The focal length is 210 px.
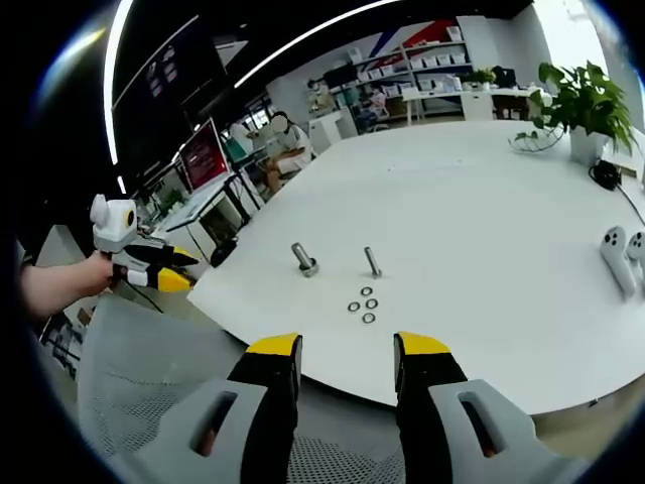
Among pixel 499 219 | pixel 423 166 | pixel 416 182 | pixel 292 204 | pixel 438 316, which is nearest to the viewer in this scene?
pixel 438 316

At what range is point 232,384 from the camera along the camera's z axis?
0.057m

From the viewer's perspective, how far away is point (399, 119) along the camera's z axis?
4.155m

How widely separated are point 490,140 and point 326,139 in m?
3.405

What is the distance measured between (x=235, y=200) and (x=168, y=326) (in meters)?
0.672

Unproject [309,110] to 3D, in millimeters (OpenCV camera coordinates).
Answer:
(-759, -3455, 4783)

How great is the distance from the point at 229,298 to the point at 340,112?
434.4 centimetres

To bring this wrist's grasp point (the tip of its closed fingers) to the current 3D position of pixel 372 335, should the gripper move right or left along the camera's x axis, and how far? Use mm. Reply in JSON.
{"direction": "right", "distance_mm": 34}

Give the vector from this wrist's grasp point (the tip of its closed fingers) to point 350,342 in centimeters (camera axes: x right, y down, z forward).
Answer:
(0.4, 8.2, 14.4)

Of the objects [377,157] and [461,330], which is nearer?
[461,330]

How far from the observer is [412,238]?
14.89 inches

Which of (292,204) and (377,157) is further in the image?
(377,157)

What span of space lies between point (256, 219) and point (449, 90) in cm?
315.1

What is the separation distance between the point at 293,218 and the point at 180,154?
2.534 ft

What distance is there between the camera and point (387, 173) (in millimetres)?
625

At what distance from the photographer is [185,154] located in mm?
768

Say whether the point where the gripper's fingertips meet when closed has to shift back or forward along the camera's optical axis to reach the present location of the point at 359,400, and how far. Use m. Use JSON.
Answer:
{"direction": "forward", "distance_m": 0.077}

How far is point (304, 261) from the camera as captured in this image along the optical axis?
15.42 inches

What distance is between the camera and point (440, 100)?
374.9 cm

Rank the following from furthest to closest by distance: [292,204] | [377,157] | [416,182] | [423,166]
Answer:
[377,157] > [292,204] > [423,166] > [416,182]

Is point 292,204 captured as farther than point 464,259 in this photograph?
Yes

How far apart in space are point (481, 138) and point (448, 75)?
4.790 m

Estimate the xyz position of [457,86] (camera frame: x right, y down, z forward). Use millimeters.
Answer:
(1704, -2258, 2104)

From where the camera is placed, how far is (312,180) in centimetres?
82.7

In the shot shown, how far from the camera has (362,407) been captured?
196mm

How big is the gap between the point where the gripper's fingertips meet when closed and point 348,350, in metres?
0.162

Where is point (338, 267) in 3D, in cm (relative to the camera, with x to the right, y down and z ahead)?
(-0.1, 4.7, 39.6)
